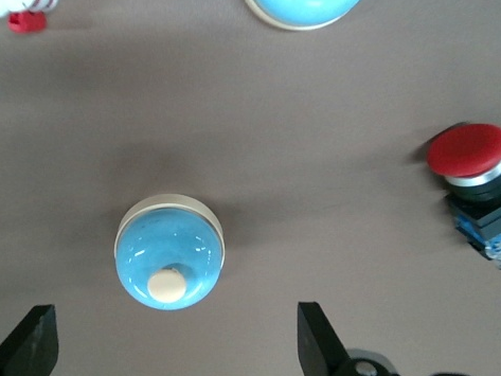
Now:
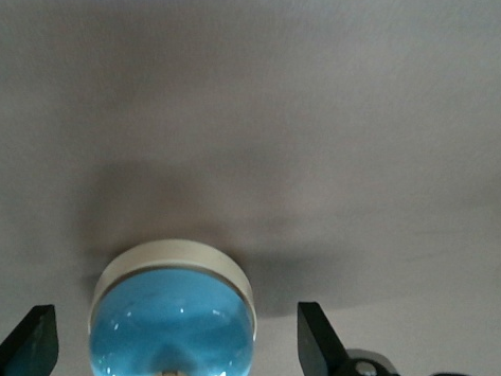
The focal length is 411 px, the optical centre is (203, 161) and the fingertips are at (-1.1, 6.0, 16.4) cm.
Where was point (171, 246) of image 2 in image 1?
[167, 196]
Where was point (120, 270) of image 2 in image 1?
[135, 212]
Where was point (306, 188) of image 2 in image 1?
[253, 158]
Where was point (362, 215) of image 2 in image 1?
[291, 176]
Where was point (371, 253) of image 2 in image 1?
[299, 203]
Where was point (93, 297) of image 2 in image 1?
[117, 232]
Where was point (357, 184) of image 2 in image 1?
[286, 156]
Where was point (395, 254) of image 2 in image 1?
[315, 203]
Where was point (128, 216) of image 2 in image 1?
[140, 177]
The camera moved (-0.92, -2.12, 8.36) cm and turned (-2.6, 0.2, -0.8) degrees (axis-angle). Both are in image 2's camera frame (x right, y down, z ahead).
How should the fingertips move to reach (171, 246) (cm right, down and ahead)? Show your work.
In image 1: (167, 196)
Lens distortion: small
Without the rotation = (167, 196) rotated by (2.6, -0.2, 0.8) degrees = (165, 177)
Disparity in y = 177 - 246 = -69 px
Pixels from centre = 177 - 161 = 16 px
Depth = (focal length * move down - pixels from centre * move ahead) / disparity = (411 * (-2.12) - 16 * 8.36) / (-69) = (-871.32 - 133.76) / (-69) = -1005.08 / (-69) = 14.6 cm
Right of the camera = (x - centre x) * depth / focal length = (171 - 203) * 14.6 / 411 = -1.1 cm
Down from the camera = (y - centre y) * depth / focal length = (246 - 161) * 14.6 / 411 = 3.0 cm
From the fingertips = (right, down, depth) - fingertips = (-1.1, 3.0, 14.6) - (-1.1, 6.0, 16.4) = (0.0, -3.0, -1.8) cm
Would closing now pinch that exact spot? no
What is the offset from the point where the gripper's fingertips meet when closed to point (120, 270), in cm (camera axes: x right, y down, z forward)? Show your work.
In image 1: (135, 212)
Lens distortion: small
Without the rotation = (135, 212) rotated by (2.6, -0.2, 0.8) degrees = (133, 192)
Disparity in y = 192 - 270 = -78 px
Pixels from centre = 192 - 161 = 31 px
Depth = (focal length * move down - pixels from centre * move ahead) / disparity = (411 * (-2.12) - 31 * 8.36) / (-78) = (-871.32 - 259.16) / (-78) = -1130.48 / (-78) = 14.5 cm
Right of the camera = (x - centre x) * depth / focal length = (120 - 203) * 14.5 / 411 = -2.9 cm
Down from the camera = (y - centre y) * depth / focal length = (270 - 161) * 14.5 / 411 = 3.8 cm
From the fingertips = (right, down, depth) - fingertips = (-2.9, 3.8, 14.5) - (-1.1, 6.0, 16.4) = (-1.8, -2.2, -1.9) cm
Would closing now pinch that exact spot? no
